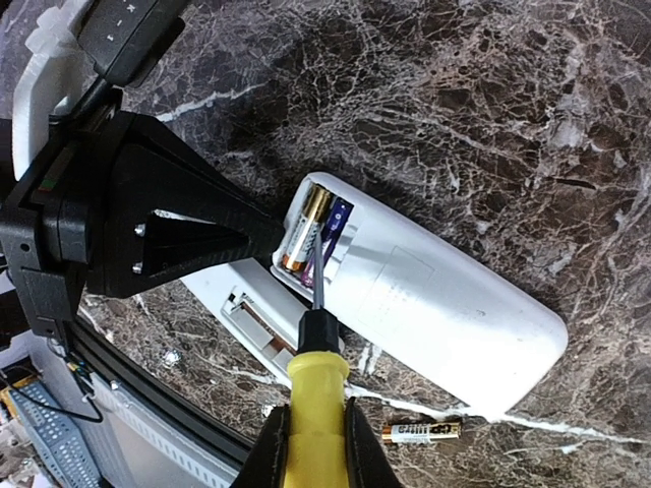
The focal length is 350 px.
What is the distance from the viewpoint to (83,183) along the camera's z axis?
87mm

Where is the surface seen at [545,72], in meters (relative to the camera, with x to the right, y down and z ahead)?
(0.088, -0.066, 0.102)

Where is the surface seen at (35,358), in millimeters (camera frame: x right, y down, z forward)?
(-565, 229, 517)

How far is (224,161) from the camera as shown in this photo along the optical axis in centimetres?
17.9

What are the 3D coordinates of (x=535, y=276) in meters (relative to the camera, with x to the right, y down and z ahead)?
(0.090, 0.013, 0.124)

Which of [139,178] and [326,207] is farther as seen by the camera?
[326,207]

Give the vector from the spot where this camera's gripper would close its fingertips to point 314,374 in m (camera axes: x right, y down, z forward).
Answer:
(-0.001, -0.015, 0.000)

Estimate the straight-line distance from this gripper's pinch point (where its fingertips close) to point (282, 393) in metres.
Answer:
0.12

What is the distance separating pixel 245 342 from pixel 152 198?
3.84 inches

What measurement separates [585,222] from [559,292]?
0.03 m

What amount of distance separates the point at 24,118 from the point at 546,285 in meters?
0.20

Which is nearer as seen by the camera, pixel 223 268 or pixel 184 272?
pixel 184 272

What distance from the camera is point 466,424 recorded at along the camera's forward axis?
0.15 metres

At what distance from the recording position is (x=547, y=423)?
0.436ft

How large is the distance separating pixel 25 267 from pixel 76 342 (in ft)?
1.21

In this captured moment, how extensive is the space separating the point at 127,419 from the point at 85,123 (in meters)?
0.37

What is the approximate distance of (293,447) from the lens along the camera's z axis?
7.0 cm

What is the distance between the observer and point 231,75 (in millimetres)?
163

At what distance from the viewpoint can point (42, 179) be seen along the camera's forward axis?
0.08 metres

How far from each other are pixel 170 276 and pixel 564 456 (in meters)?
0.22

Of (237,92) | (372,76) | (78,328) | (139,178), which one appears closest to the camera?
(139,178)

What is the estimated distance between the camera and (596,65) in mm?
91

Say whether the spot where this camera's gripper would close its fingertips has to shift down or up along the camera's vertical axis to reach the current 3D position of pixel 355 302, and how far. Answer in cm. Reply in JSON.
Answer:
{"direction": "up", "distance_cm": 2.8}

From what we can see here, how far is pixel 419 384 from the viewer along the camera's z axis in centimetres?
16.0

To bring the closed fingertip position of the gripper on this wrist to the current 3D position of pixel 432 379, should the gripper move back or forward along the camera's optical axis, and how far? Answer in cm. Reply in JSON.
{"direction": "forward", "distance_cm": 4.2}

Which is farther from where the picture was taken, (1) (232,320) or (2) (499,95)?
(1) (232,320)

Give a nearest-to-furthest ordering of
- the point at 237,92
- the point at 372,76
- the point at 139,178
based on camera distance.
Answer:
the point at 139,178
the point at 372,76
the point at 237,92
